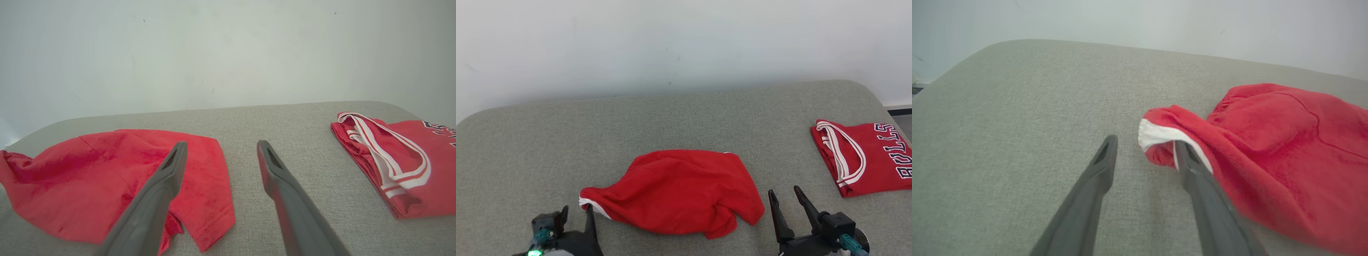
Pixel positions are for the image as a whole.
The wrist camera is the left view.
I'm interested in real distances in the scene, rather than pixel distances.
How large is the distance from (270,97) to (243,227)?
513 mm

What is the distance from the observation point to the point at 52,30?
566 mm

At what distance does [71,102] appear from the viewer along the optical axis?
711 mm

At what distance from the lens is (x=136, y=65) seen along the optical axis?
1.981 ft

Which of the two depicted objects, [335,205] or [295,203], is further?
[335,205]

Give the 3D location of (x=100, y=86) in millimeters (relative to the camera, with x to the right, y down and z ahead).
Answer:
(-501, -212, 660)

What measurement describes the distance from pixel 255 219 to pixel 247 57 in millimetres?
512

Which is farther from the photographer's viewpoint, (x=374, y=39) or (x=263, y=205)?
(x=374, y=39)

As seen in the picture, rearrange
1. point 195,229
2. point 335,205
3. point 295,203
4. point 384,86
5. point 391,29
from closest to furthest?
point 295,203, point 195,229, point 335,205, point 391,29, point 384,86

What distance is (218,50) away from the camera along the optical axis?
553 millimetres

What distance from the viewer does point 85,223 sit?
178 mm

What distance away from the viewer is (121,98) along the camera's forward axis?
2.223 ft

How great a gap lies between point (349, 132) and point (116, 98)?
77.5cm

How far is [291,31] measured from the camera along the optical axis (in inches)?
19.84

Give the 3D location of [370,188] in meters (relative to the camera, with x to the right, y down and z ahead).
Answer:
(0.172, 0.058, 0.202)

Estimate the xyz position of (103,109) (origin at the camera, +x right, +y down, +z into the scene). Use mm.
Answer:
(-527, -132, 713)

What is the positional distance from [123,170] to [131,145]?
1.54 inches

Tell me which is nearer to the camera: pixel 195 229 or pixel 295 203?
pixel 295 203

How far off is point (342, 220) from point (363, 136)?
13.3 centimetres

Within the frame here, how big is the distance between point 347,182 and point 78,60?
885 millimetres

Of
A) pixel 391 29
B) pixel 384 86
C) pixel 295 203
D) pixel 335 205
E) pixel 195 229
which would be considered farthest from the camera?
pixel 384 86

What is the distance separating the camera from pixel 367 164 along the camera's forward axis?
222 mm

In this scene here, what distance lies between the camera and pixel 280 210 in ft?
0.244
